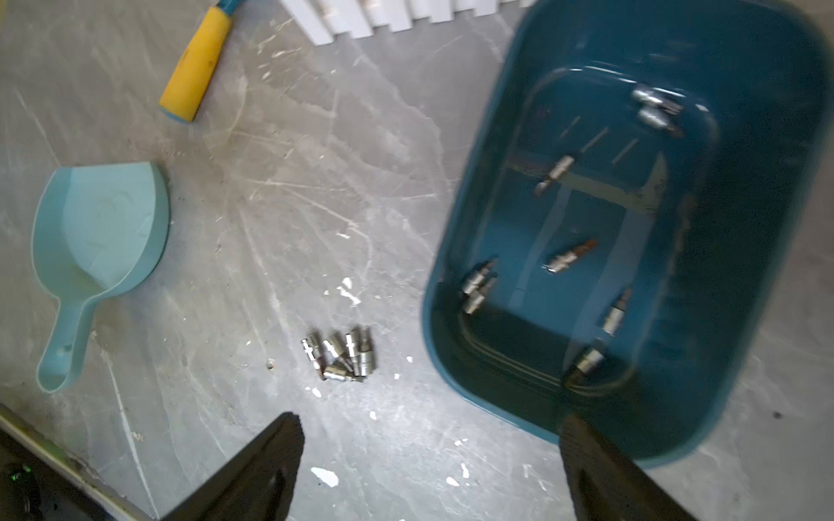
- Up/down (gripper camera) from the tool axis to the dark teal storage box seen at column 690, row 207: up
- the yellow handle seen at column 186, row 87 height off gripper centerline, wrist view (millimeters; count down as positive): -101
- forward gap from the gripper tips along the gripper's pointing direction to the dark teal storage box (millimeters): 138
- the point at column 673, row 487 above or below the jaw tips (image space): below
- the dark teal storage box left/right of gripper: right
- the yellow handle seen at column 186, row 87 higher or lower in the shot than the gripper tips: higher
